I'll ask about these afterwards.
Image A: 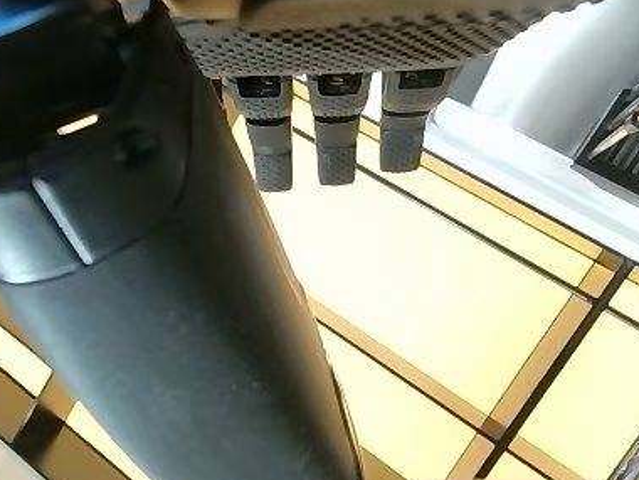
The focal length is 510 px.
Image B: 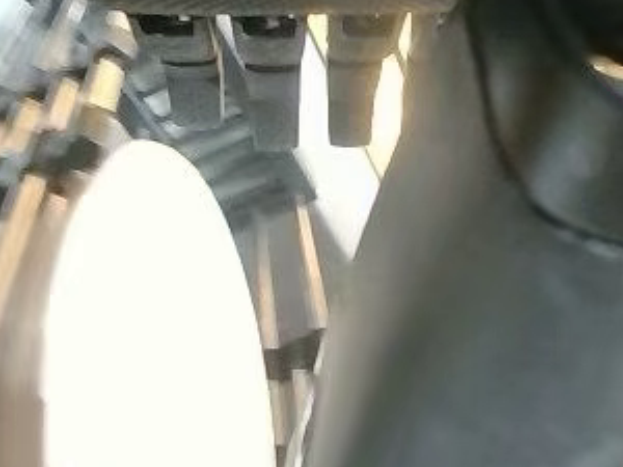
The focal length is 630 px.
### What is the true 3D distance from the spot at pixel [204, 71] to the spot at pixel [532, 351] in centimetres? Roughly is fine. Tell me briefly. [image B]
Roughly 10 cm.

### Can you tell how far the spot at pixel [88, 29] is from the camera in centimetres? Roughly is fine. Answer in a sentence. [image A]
The camera is 5 cm from the spot at pixel [88, 29].

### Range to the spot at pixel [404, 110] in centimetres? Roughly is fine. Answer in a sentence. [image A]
I'd say 16 cm.

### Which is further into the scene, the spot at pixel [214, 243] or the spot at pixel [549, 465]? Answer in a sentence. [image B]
The spot at pixel [214, 243] lies farther out.

